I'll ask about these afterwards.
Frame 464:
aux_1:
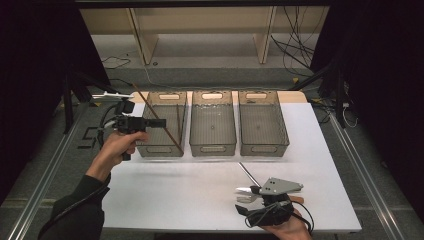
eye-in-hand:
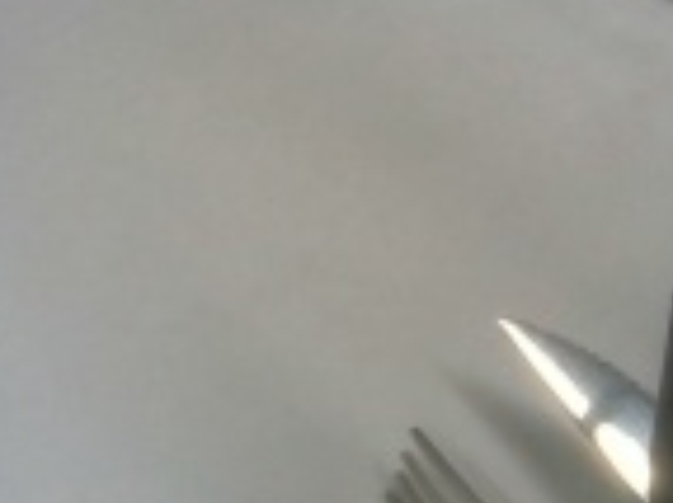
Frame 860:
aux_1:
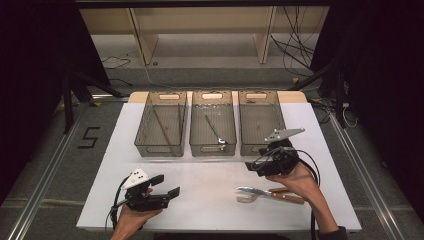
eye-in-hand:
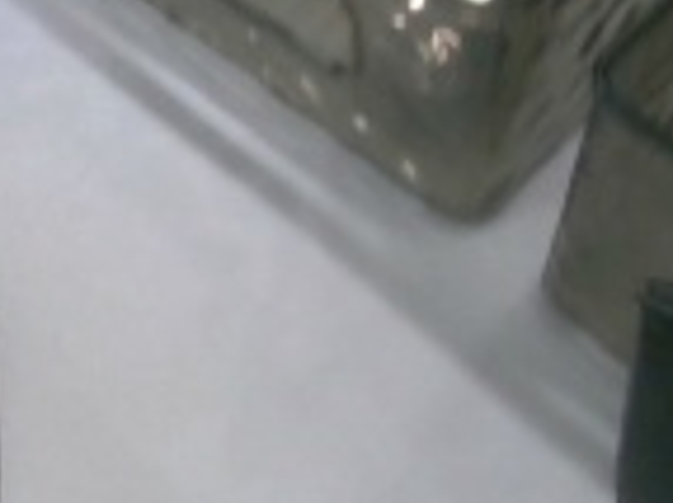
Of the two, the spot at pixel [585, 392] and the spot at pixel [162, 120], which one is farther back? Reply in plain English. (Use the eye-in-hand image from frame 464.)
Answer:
Of the two, the spot at pixel [585, 392] and the spot at pixel [162, 120], the farther is the spot at pixel [162, 120].
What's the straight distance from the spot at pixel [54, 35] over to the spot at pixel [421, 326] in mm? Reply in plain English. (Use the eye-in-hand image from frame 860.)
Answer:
From the spot at pixel [54, 35] to the spot at pixel [421, 326] it is 136 millimeters.
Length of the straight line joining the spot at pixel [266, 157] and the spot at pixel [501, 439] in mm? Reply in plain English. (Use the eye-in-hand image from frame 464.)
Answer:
Measured point to point, the spot at pixel [266, 157] and the spot at pixel [501, 439] are 82 millimeters apart.
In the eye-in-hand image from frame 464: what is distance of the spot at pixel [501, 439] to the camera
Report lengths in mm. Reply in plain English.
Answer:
Relative to the camera, the spot at pixel [501, 439] sits at a depth of 186 millimeters.
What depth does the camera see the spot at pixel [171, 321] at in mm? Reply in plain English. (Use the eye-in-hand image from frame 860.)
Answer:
The spot at pixel [171, 321] lies at roughly 243 millimeters from the camera.
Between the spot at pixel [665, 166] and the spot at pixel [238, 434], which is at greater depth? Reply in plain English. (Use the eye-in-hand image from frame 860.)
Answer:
Of the spot at pixel [665, 166] and the spot at pixel [238, 434], the more distant from the viewpoint is the spot at pixel [238, 434].
